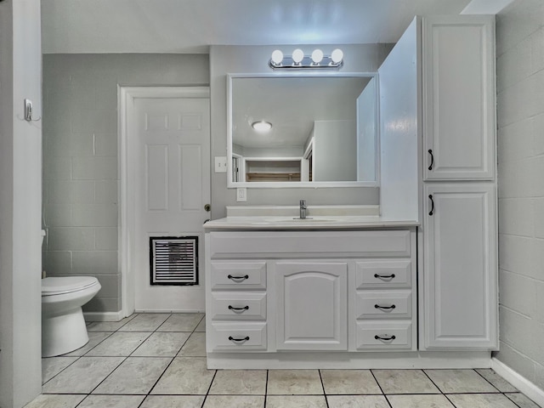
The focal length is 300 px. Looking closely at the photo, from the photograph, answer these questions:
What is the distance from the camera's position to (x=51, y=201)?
2385 mm

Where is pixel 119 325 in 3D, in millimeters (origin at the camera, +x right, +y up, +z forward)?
(-1182, -945, 2305)

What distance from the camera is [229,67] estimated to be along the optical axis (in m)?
2.23

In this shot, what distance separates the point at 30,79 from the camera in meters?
1.39

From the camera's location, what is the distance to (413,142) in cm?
164

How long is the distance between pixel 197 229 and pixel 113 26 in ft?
5.21

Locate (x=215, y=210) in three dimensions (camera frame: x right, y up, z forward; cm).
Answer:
(-42, -5, 222)

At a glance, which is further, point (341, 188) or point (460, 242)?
point (341, 188)

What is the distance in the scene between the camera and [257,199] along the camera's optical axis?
7.31 ft

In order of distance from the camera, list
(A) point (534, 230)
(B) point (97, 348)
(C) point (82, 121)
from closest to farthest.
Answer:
(A) point (534, 230) → (B) point (97, 348) → (C) point (82, 121)

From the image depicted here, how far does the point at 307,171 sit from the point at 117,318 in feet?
6.30

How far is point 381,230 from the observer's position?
5.22ft

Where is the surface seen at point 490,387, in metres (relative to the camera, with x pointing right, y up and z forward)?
(1.08, -0.91, 1.48)

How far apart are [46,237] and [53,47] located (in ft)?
4.86

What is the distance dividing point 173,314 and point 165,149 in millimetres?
1416

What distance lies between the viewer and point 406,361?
164 cm

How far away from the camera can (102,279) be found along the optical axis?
7.91 feet

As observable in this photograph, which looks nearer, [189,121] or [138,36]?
[138,36]

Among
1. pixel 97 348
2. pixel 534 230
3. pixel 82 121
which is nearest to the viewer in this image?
pixel 534 230

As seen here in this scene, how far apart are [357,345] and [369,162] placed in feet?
4.10

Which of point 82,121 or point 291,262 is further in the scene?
point 82,121

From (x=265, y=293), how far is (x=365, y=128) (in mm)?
1400

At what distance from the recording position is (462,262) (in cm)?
157
